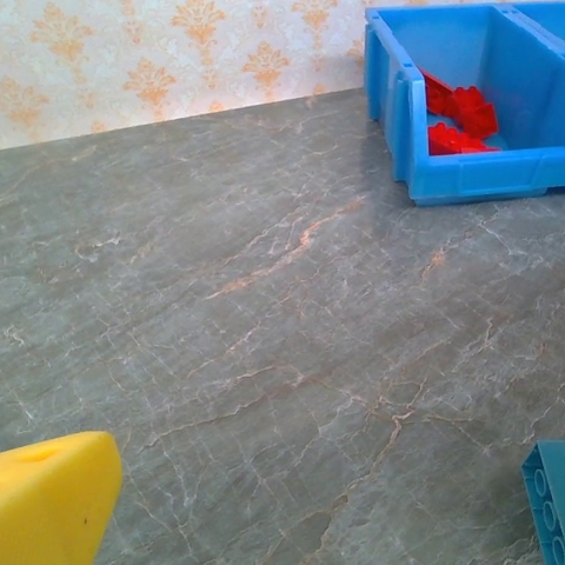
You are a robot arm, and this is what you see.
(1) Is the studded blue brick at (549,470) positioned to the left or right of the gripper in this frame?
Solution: right
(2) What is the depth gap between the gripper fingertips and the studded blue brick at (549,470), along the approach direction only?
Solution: about 9.4 cm
